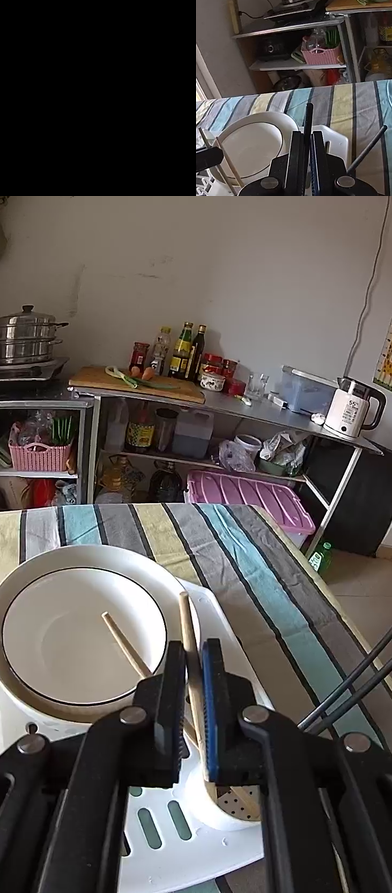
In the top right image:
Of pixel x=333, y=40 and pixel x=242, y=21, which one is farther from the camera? pixel x=242, y=21
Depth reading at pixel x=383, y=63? 1.36 m
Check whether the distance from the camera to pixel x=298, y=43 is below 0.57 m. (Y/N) N
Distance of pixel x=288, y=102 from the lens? 0.53 m
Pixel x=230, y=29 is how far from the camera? 1.33 m
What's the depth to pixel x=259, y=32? 1.24 m
